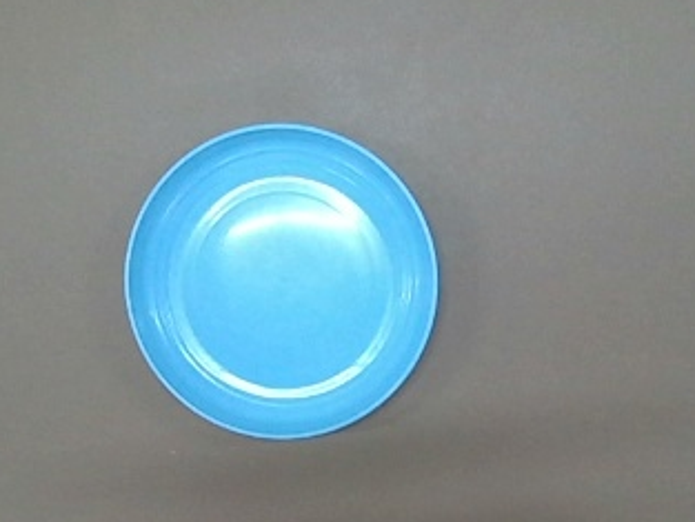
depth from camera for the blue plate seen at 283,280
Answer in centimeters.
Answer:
roughly 56 centimeters
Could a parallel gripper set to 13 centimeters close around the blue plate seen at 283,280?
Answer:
nope
